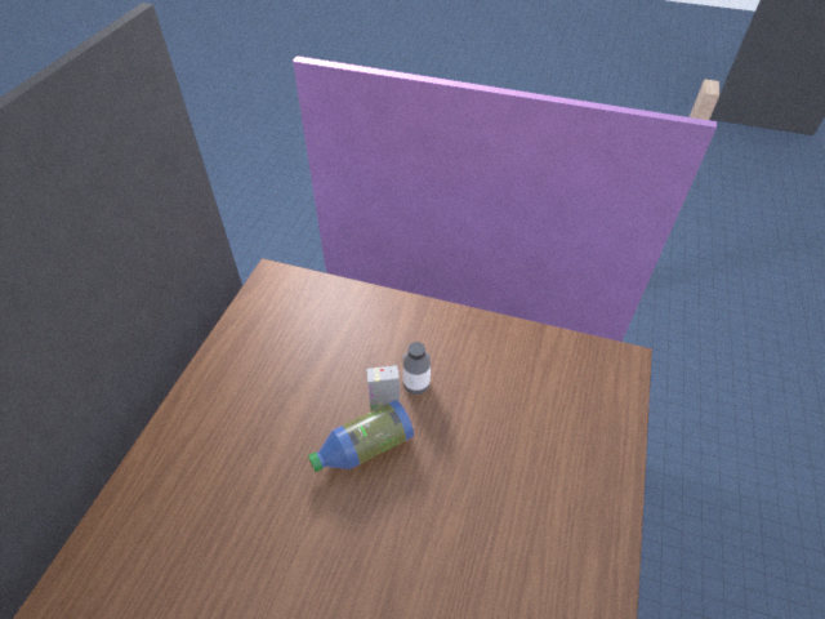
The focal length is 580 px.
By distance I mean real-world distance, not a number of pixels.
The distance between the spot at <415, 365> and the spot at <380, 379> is 75 mm.
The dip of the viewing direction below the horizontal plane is 49 degrees.
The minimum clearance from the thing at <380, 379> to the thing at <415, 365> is 21 mm.
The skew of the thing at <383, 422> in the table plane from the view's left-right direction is 30 degrees.
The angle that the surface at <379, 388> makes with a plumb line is 0 degrees.
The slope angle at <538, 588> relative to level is 0 degrees.
